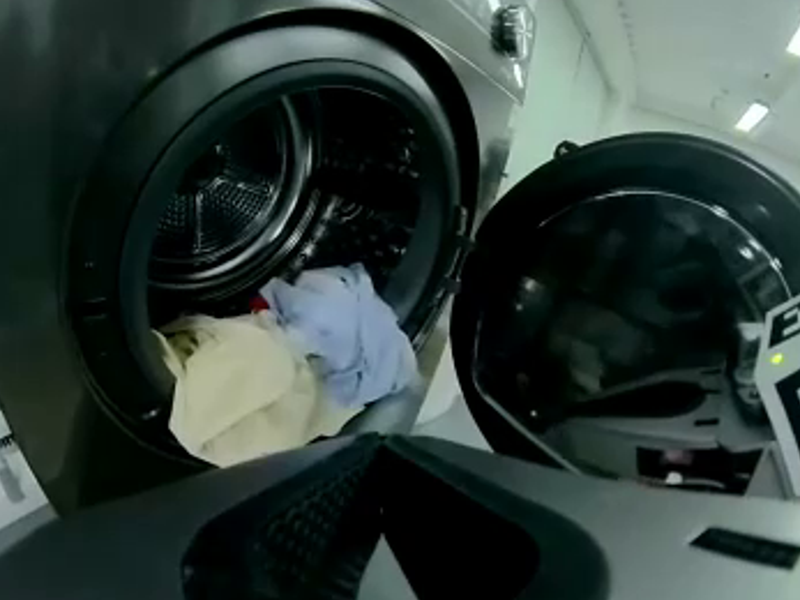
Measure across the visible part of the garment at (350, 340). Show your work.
Actual span ~ 17.6 cm
Opposite edges: (305, 272), (386, 393)
Span in the image = sqrt((386 - 305)**2 + (393 - 272)**2) = 146 px
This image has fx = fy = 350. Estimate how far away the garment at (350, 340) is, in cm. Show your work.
Distance from the camera = focal length * actual span / span in the image = 350 * 17.6 / 146 = 42.2 cm
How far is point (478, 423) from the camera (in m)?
0.470
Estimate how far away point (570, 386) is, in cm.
36.1
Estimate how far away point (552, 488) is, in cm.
6.5
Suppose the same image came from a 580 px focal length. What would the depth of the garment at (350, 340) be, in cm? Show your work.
Distance from the camera = focal length * actual span / span in the image = 580 * 17.6 / 146 = 69.9 cm
